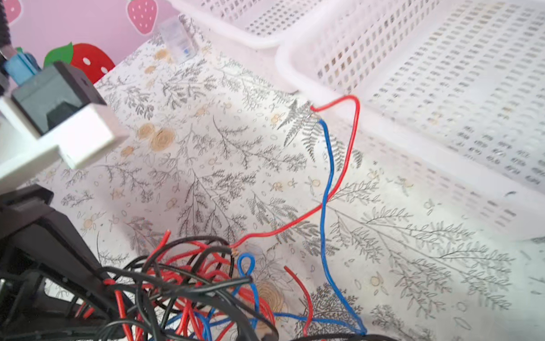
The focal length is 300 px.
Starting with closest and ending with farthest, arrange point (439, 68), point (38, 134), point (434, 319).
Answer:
point (38, 134) → point (434, 319) → point (439, 68)

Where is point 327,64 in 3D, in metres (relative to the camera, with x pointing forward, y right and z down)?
(0.312, 0.055, -0.099)

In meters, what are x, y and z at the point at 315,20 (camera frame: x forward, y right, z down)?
(0.288, 0.039, -0.129)

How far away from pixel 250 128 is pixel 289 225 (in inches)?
5.66

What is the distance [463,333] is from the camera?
8.83 inches

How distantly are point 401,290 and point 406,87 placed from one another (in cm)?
21.0

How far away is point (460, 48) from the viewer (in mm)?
363

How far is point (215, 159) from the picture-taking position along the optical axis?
0.375 m

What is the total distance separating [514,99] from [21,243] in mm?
413

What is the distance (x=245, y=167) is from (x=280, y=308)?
155mm

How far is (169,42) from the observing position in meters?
0.525

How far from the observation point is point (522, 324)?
22.0 centimetres

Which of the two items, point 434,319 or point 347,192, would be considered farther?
point 347,192

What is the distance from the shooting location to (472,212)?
242 millimetres

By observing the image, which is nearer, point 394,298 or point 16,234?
point 16,234

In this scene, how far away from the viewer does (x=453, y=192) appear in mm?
235

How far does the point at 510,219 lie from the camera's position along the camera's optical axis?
0.681ft
